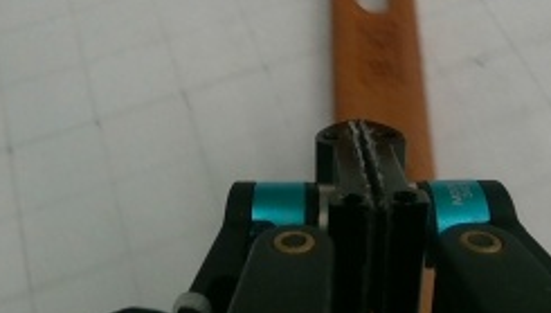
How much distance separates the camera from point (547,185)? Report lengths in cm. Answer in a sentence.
The depth is 12.4 cm.
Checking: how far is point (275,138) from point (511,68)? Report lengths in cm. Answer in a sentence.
I get 7.2 cm.
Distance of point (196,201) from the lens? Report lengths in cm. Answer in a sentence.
It's roughly 12.7 cm from the lens.
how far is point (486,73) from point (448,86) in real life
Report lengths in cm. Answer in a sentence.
It's about 1.3 cm.
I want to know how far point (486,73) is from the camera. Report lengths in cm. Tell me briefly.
Maybe 13.7 cm.
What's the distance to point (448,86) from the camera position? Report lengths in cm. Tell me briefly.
Estimated at 13.6 cm.
